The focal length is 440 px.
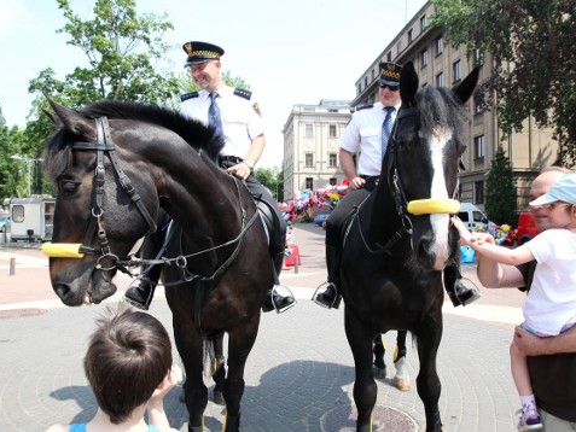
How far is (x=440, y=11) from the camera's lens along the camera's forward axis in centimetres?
2365

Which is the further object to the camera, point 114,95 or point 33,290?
point 114,95

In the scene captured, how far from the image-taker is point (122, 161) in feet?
7.77

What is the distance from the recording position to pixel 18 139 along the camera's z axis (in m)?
42.5

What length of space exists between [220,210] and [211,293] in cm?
60

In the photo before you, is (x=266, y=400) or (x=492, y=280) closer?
(x=492, y=280)

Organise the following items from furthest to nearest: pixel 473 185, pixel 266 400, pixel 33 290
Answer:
pixel 473 185, pixel 33 290, pixel 266 400

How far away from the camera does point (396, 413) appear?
4.04 m

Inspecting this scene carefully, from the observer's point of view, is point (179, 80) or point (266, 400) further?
point (179, 80)

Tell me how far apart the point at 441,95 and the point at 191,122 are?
1.58m

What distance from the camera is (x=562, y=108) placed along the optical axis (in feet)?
60.5

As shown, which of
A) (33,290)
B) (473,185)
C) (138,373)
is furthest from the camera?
(473,185)

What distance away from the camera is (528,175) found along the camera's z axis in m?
28.4

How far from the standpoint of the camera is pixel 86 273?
222 centimetres

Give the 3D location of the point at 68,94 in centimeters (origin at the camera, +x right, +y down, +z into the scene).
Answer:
(-1100, -609, 2241)

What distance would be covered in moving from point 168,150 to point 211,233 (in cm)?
65

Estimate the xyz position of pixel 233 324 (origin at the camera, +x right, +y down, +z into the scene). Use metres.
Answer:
(-0.40, 0.80, 3.25)

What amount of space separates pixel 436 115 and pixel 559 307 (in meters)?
1.16

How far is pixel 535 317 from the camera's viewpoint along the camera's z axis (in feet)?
6.96

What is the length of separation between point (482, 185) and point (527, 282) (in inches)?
1278

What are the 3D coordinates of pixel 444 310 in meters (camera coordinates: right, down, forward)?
(3.10, 1.87, 8.51)

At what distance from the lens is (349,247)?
345cm

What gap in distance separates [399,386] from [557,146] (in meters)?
30.1
